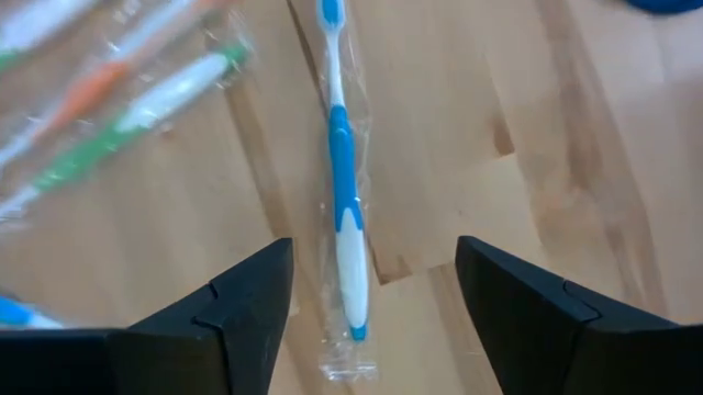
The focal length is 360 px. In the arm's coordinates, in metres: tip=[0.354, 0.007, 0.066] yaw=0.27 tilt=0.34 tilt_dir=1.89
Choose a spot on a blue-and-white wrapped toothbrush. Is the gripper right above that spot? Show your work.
Blue-and-white wrapped toothbrush: at (343, 188)
Spot straight below the gripper: (372, 227)
Error right in the image ≈ -0.015 m
Error up in the image ≈ 0.020 m
Image right, in the arm's axes = (cos(yaw), sin(yaw)) = (cos(0.27), sin(0.27)) = (0.964, 0.267)
Image up, in the arm's axes = (-sin(yaw), cos(yaw)) = (-0.267, 0.964)
Move = error right · image right + error up · image up = -0.015 · (0.964, 0.267) + 0.020 · (-0.267, 0.964) = (-0.020, 0.015) m
Target = tip + move = (0.354, 0.007) + (-0.020, 0.015) = (0.334, 0.022) m
Length of the move = √((-0.020)² + 0.015²) = 0.025 m
Lined up (within 0.02 m)? 0.025 ≥ 0.02, so no
